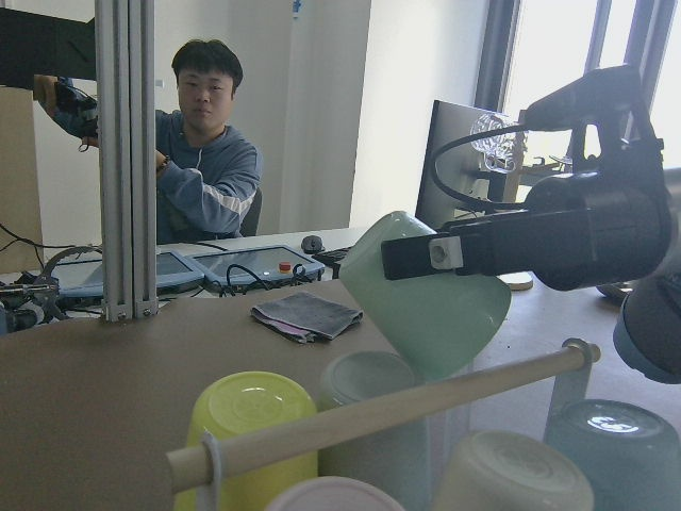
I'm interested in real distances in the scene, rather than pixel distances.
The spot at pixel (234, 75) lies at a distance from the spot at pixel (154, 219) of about 939 millimetres.
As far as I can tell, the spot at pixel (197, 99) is 1432 millimetres from the camera.
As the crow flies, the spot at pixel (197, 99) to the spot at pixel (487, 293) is 1355 millimetres.
